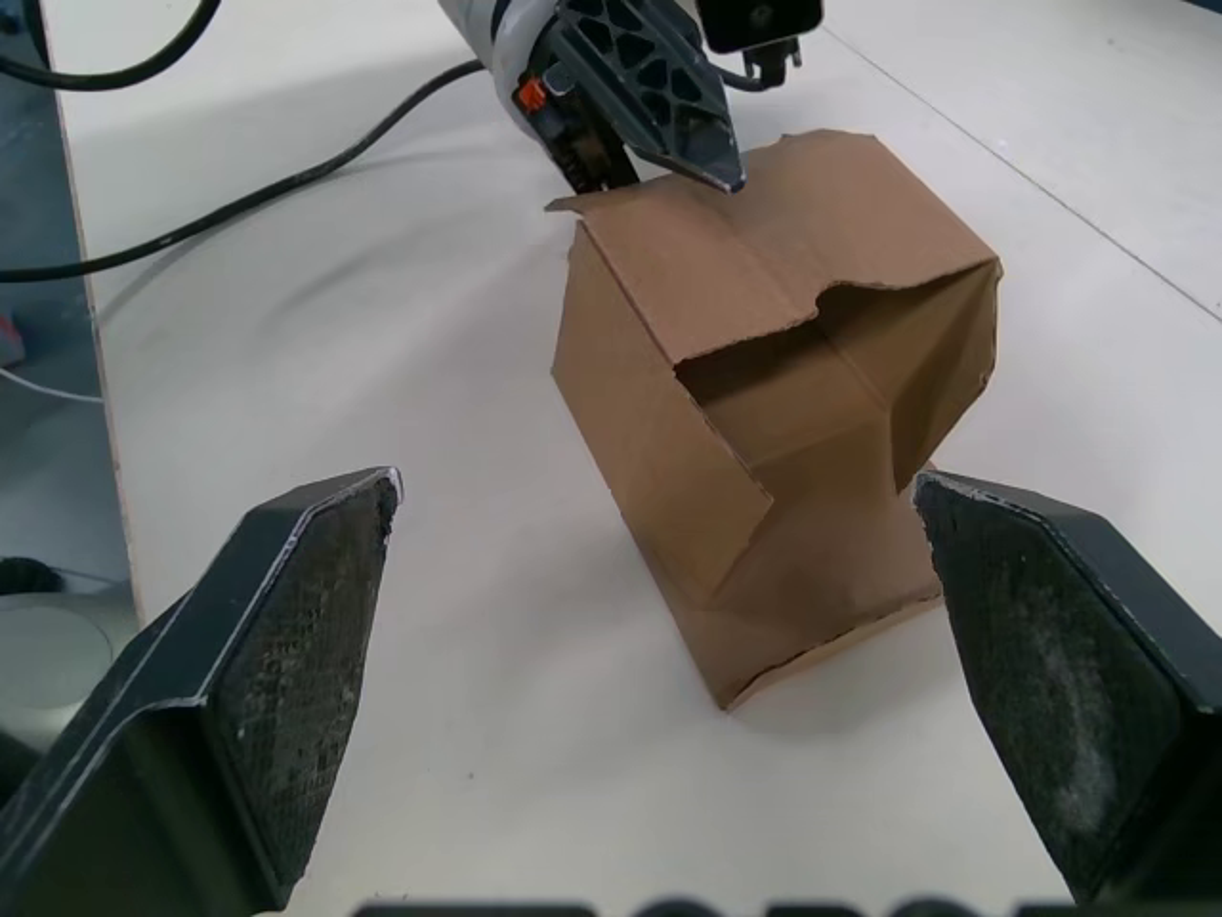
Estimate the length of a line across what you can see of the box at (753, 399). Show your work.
Physical size ≈ 12.7 cm
Edge pixels: (604, 474), (999, 278)
Size in the image = √((999 − 604)² + (474 − 278)²) = 441 px
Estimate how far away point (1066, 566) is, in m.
0.070
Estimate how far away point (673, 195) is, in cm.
21.0
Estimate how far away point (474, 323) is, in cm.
28.2
